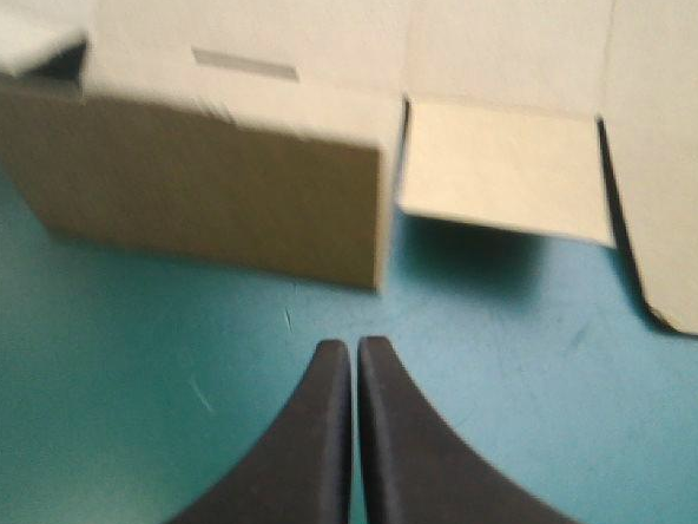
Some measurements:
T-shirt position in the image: Not in frame
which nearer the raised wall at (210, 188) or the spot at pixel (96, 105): The spot at pixel (96, 105)
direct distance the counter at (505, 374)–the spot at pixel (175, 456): 164 mm
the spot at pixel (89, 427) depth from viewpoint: 288 mm
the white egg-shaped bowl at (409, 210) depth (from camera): Not in this picture
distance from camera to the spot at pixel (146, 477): 282 mm
